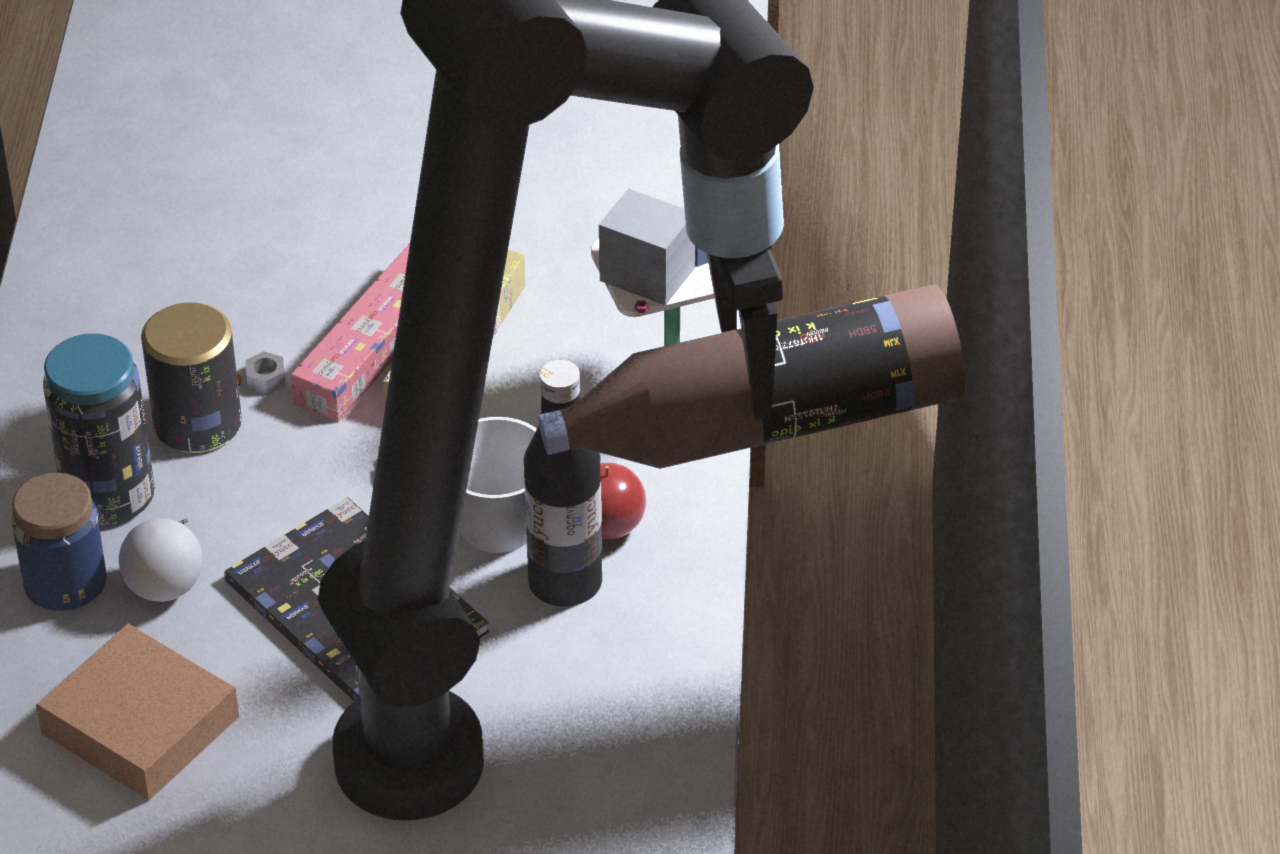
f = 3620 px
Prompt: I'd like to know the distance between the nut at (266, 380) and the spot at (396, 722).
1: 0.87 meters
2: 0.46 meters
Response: 2: 0.46 meters

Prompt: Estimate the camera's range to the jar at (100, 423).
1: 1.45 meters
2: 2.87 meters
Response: 2: 2.87 meters

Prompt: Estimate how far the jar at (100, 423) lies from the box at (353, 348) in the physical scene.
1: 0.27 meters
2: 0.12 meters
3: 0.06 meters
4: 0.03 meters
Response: 1: 0.27 meters

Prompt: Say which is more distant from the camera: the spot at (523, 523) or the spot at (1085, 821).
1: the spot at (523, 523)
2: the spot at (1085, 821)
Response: 2: the spot at (1085, 821)

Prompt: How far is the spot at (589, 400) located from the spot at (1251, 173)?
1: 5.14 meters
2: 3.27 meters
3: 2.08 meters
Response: 3: 2.08 meters

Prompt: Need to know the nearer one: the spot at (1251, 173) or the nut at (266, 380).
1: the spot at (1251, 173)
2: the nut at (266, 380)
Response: 2: the nut at (266, 380)

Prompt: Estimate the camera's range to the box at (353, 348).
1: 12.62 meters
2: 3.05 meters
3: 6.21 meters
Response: 2: 3.05 meters

